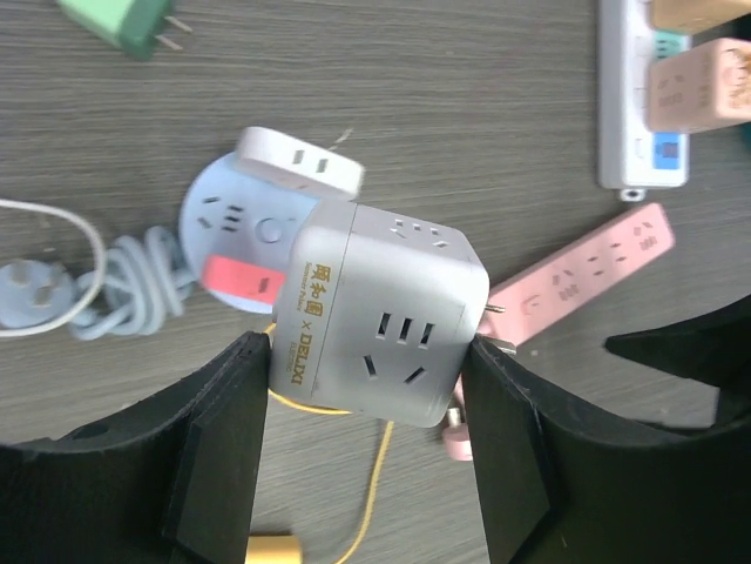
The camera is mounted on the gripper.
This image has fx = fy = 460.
Q1. If the white cube plug adapter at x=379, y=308 shifted slightly right in the frame, would the horizontal distance between the white cube plug adapter and the pink power strip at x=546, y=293 shrink?
A1. yes

Q2. Is it correct to say that the pink power strip sits nearer to the camera than the white cube plug adapter?
A2. no

Q3. With two side-by-side cameras at this spot, which would have the bigger pixel offset between views: the white cube plug adapter or the pink power strip?
A3. the white cube plug adapter

Q4. Is the pink power strip's pixel x-coordinate less than half the image width?
A4. no

